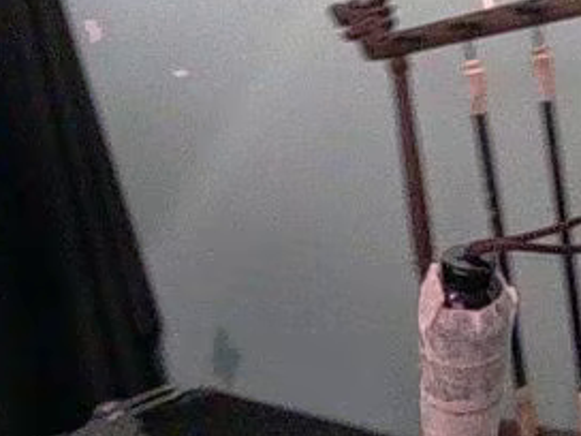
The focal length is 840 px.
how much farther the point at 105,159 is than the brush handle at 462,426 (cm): 99
